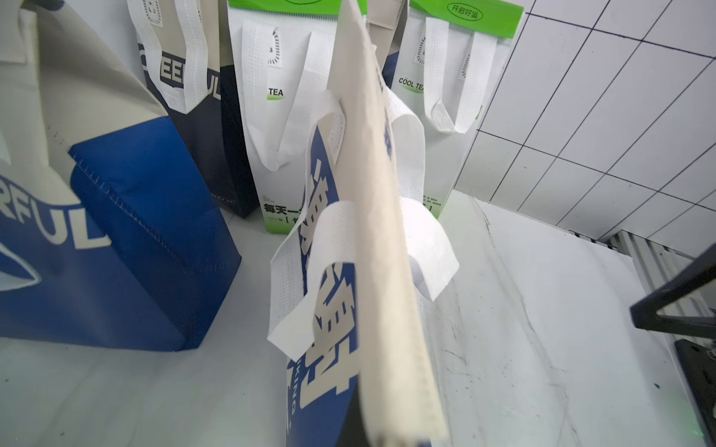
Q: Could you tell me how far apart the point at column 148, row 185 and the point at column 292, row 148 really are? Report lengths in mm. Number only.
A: 123
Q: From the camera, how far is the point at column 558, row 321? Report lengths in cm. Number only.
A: 33.2
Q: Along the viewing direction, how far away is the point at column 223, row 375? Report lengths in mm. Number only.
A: 241
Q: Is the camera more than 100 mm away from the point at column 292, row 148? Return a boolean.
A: true
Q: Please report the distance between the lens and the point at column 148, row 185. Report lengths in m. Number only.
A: 0.184
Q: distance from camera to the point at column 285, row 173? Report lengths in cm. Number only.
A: 28.5
